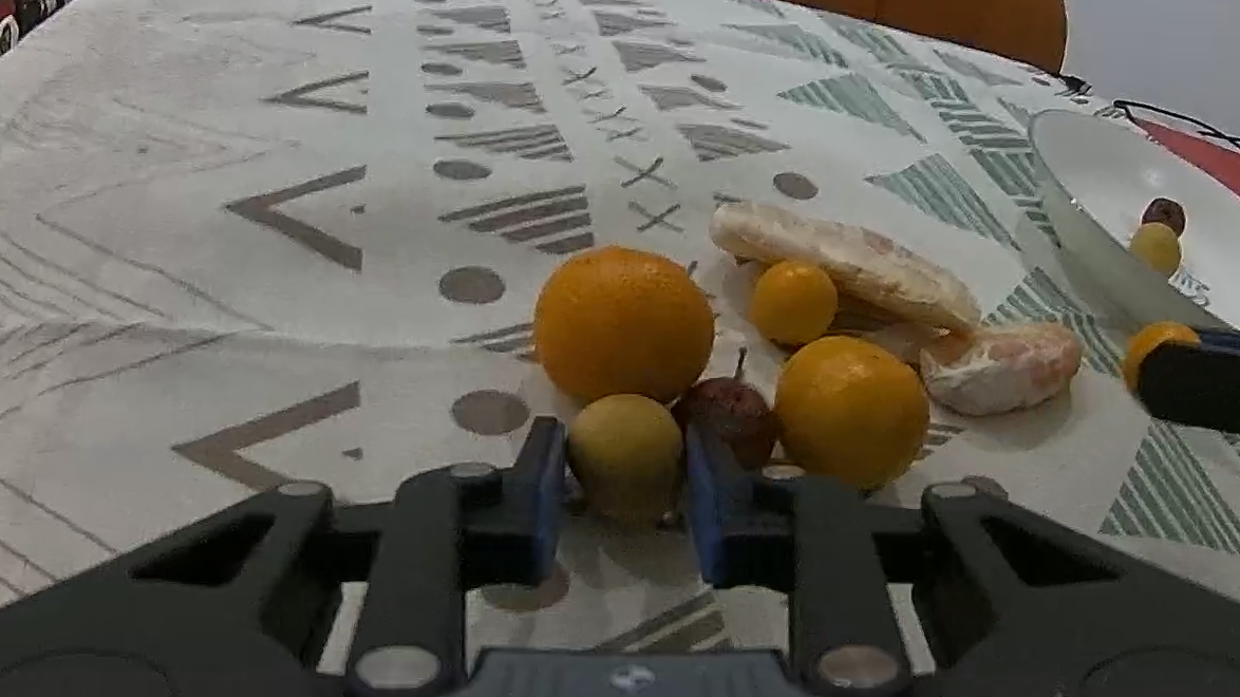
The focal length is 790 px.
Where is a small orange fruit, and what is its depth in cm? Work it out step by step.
Pixel: (622, 320)
Edges: (533, 323), (713, 325)
Span in the image = sqrt((713 - 533)^2 + (325 - 323)^2) = 180 px
Real span: about 4.1 cm
Depth = focal length * real span / span in the image = 790 * 4.1 / 180 = 18.0 cm
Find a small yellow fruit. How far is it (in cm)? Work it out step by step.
Pixel: (792, 305)
Edges: (780, 344), (807, 263)
Span in the image = sqrt((807 - 780)^2 + (344 - 263)^2) = 85 px
Real span: about 2.4 cm
Depth = focal length * real span / span in the image = 790 * 2.4 / 85 = 22.3 cm
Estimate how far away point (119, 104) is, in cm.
24.9
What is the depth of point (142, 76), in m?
0.27
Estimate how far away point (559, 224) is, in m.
0.24
